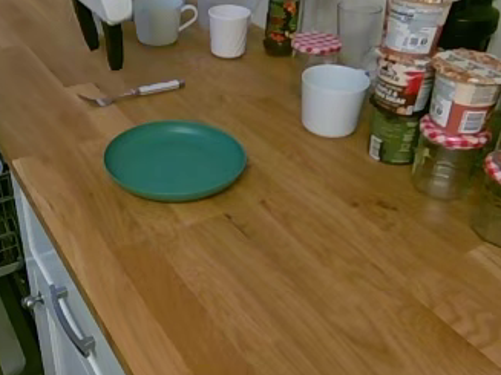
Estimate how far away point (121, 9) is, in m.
0.780
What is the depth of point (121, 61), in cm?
88.3
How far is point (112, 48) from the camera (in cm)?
85.7
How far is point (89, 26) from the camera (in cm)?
92.6
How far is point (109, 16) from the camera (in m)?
0.777
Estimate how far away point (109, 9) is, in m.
0.772
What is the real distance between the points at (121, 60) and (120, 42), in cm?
3.3
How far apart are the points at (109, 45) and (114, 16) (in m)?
0.076
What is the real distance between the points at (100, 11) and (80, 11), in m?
0.122
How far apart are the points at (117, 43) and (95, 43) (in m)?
0.102
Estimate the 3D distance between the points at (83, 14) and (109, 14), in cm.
15.0
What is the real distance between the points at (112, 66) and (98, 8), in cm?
10.6
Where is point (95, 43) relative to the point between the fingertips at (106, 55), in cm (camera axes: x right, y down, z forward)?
-2.0, -2.4, 2.5
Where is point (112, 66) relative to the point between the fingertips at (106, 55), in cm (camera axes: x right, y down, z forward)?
1.4, 2.4, -4.1
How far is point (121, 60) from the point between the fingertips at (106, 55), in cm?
5.0
